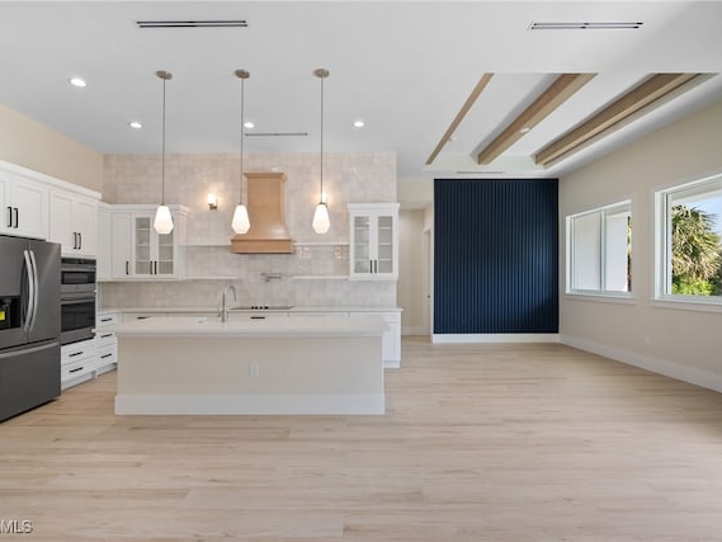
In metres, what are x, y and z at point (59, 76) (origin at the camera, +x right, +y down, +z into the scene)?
(-2.64, -1.70, 3.75)

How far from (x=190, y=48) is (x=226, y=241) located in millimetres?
2962

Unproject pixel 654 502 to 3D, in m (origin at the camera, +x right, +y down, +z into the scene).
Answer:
(1.56, 1.23, 2.36)

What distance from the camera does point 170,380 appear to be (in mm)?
3742

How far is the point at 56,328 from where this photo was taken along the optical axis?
13.3 ft

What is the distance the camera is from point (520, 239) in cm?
782

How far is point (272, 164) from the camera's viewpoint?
6127 mm

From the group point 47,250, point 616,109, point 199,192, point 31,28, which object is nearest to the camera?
point 31,28

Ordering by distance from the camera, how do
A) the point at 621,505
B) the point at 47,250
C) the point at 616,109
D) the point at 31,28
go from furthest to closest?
the point at 616,109 > the point at 47,250 > the point at 31,28 > the point at 621,505

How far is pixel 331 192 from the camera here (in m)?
6.10

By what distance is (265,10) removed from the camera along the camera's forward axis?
2864 millimetres

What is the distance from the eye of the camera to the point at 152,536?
2.00m

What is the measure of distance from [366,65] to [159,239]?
375 centimetres

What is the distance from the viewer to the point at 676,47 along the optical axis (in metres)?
3.39

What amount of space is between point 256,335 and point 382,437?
1348 mm

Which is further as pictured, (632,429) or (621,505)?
(632,429)

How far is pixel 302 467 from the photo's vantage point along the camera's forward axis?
271 centimetres

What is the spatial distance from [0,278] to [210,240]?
2.79 m

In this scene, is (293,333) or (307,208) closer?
(293,333)

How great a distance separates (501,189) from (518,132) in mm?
2497

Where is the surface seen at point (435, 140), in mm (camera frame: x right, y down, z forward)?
(954, -1672, 5616)

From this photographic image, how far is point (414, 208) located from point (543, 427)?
224 inches

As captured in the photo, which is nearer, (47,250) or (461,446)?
(461,446)
